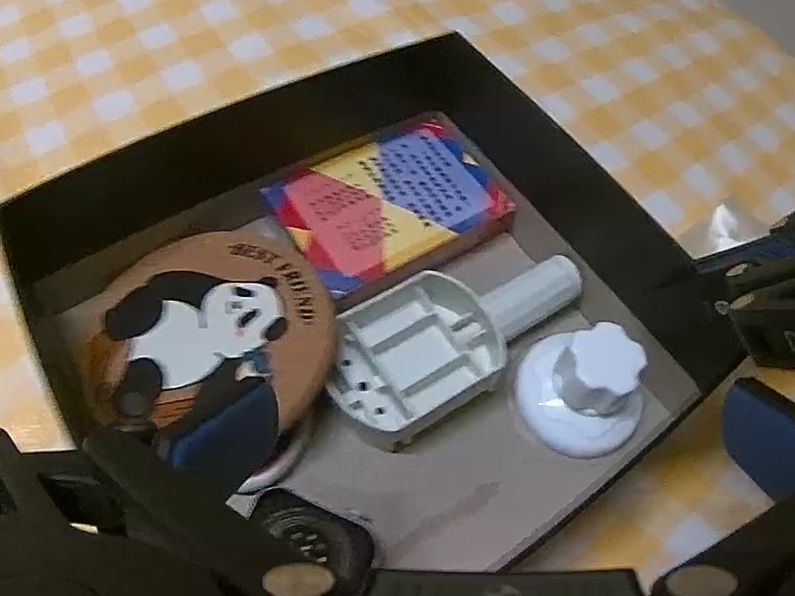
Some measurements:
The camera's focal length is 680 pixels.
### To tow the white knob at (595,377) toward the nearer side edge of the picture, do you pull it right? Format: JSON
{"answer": "yes"}

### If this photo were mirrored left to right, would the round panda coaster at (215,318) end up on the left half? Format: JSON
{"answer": "no"}

